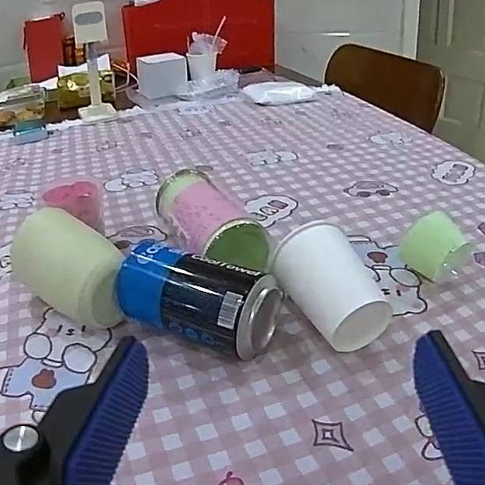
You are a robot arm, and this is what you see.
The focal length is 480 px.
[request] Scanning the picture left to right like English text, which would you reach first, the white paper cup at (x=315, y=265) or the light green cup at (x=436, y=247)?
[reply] the white paper cup
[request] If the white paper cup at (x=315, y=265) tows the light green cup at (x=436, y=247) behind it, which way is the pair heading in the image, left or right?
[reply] left
